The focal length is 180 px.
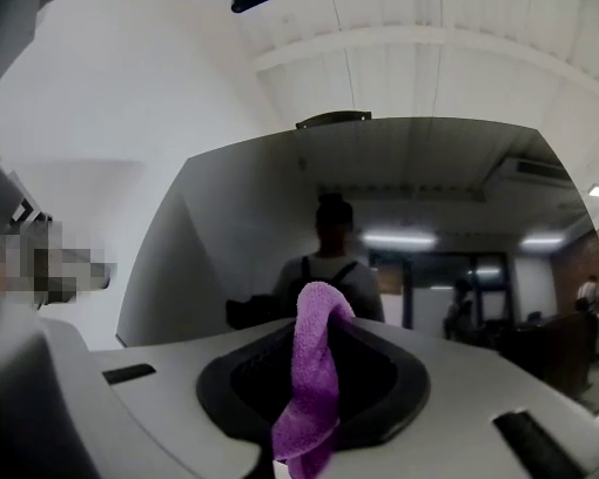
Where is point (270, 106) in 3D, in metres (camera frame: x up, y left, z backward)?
(1.150, 0.274, -1.295)

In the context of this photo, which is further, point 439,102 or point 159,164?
point 439,102

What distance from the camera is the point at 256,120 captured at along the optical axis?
116.2 cm

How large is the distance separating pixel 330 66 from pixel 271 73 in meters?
0.521

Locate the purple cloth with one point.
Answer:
(313,384)

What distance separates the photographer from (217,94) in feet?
2.621

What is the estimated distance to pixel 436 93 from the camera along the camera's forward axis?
0.945m

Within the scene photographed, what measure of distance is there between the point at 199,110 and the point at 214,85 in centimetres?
22.3

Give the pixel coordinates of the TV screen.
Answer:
[409,214]

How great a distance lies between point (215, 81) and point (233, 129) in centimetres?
31.4

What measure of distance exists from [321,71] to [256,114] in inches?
26.46

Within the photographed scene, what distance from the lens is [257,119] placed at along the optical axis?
1.174 m

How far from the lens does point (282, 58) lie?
3.166ft

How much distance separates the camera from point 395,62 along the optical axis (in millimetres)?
858

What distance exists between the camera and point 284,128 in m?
1.564

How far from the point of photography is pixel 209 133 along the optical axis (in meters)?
0.821

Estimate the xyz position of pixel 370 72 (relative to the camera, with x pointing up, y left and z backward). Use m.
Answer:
(1.337, -0.547, -0.991)
